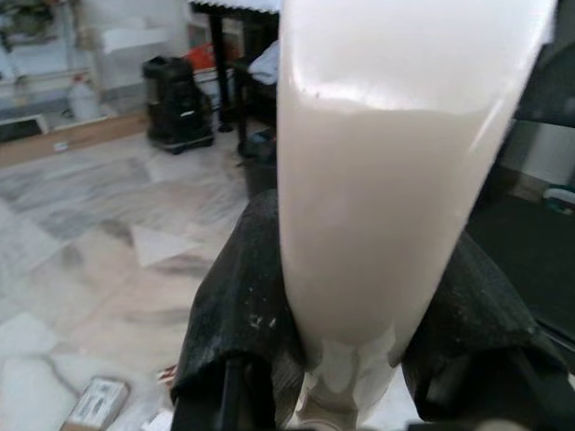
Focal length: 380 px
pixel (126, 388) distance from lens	33.1 inches
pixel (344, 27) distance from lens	2.5 inches
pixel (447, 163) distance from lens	2.6 inches
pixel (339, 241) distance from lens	3.0 inches
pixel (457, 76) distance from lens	2.4 inches
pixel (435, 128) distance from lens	2.5 inches
